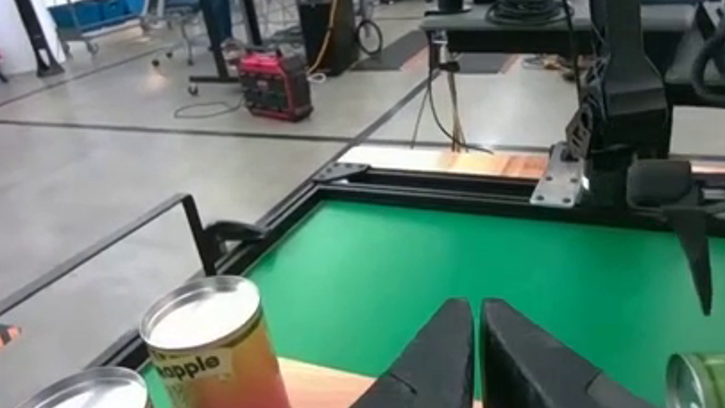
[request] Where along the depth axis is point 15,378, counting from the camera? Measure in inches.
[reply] 77.5
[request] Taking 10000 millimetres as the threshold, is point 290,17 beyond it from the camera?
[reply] no
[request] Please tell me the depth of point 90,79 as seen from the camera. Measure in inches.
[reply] 217.8
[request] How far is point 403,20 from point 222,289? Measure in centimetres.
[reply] 566.8
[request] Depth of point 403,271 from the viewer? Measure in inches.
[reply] 23.8
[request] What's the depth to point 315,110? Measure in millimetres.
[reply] 3998
